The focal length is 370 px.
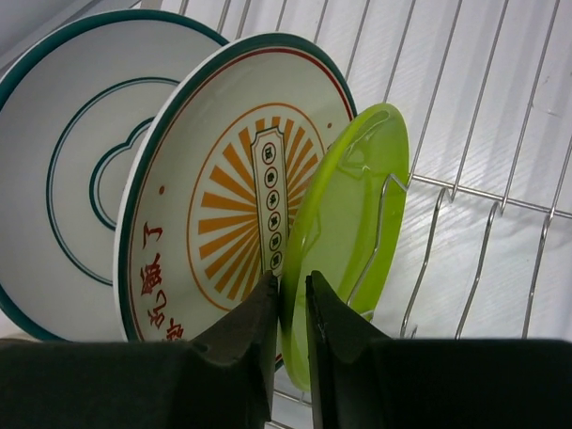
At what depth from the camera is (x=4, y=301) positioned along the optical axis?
141mm

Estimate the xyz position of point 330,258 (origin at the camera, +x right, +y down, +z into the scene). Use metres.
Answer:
(0.023, 0.023, 0.193)

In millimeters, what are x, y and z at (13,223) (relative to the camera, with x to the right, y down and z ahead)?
(-104, 3, 142)

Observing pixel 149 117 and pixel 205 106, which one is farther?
pixel 149 117

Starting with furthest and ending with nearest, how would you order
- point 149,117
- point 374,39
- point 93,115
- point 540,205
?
1. point 374,39
2. point 540,205
3. point 149,117
4. point 93,115

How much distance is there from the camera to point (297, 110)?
0.185 m

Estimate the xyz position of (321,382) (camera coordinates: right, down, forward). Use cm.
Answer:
(0.7, 3.2, 7.0)

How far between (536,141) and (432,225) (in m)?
0.090

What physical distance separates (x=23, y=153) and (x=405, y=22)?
0.844ft

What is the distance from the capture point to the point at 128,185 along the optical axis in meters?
0.108

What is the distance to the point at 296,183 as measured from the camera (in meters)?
0.202

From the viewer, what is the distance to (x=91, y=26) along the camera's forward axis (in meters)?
0.143

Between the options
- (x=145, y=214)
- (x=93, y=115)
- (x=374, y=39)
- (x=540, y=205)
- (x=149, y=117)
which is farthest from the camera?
(x=374, y=39)

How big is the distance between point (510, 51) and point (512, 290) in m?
0.166

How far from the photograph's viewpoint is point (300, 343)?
0.505 ft

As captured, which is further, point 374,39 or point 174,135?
point 374,39

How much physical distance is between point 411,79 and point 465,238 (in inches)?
4.75

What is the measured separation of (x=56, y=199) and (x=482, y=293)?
0.842 ft

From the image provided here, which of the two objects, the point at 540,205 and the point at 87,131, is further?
the point at 540,205

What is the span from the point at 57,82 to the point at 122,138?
38 millimetres

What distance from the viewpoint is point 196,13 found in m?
0.308

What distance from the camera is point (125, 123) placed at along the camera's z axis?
17.6 cm

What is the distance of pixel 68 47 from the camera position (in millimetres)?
140
